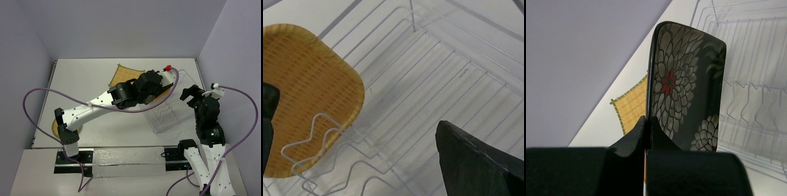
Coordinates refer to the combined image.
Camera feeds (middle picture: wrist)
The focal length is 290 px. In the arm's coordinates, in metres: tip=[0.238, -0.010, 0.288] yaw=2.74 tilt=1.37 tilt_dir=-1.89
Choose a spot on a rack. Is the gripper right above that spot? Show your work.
Rack: at (452, 85)
Going straight down, the gripper lands at: (439, 195)
Gap right in the image: about 0.036 m
Gap up in the image: about 0.155 m
Image right, in the arm's axes = (cos(yaw), sin(yaw)) = (cos(2.74), sin(2.74)) = (-0.920, 0.391)
Image up, in the arm's axes = (-sin(yaw), cos(yaw)) = (-0.391, -0.920)
Move = gap right * image right + gap up * image up = 0.036 * (-0.920, 0.391) + 0.155 * (-0.391, -0.920) = (-0.094, -0.129) m
Goal = tip + move = (0.238, -0.010) + (-0.094, -0.129) = (0.144, -0.139) m
Length of the move = sqrt((-0.094)^2 + (-0.129)^2) = 0.160 m
Lined up (within 0.02 m)? 0.160 >= 0.02, so no
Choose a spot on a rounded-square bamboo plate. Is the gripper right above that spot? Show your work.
Rounded-square bamboo plate: at (299, 93)
Going straight down, the gripper lands at: (439, 195)
Gap right in the image: about -0.147 m
Gap up in the image: about 0.117 m
Image right, in the arm's axes = (cos(yaw), sin(yaw)) = (cos(2.74), sin(2.74)) = (-0.920, 0.391)
Image up, in the arm's axes = (-sin(yaw), cos(yaw)) = (-0.391, -0.920)
Move = gap right * image right + gap up * image up = -0.147 * (-0.920, 0.391) + 0.117 * (-0.391, -0.920) = (0.089, -0.165) m
Goal = tip + move = (0.238, -0.010) + (0.089, -0.165) = (0.327, -0.175) m
Length of the move = sqrt(0.089^2 + (-0.165)^2) = 0.187 m
Lined up (within 0.02 m)? 0.187 >= 0.02, so no
